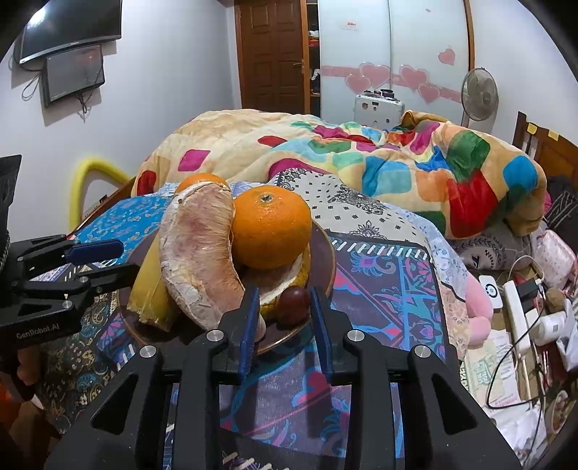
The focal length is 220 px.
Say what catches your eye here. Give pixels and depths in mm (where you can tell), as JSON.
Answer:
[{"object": "power strip", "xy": [516, 311]}, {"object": "pinkish pomelo segment", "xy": [199, 253], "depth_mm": 120}, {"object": "dark purple plate", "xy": [327, 253], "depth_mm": 181}]

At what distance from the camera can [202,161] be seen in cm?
54.3

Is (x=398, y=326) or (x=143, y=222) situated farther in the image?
(x=143, y=222)

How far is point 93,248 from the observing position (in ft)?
0.467

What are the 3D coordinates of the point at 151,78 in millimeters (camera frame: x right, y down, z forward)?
(-968, -1184, 1110)

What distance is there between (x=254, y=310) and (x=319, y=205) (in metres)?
0.196

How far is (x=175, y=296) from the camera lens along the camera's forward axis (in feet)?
0.355

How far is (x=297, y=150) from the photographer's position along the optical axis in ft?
1.568

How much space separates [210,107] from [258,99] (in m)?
0.658

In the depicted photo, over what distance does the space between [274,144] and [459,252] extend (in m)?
0.554

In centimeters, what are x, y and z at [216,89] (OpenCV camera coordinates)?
(-72.4, -164.3, 196.0)

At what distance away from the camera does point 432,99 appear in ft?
4.317

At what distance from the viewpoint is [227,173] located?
1.667 ft

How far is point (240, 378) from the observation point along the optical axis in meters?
0.063

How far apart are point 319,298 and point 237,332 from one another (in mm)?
45

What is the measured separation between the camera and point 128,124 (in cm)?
107.5

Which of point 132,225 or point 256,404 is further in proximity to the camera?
point 132,225
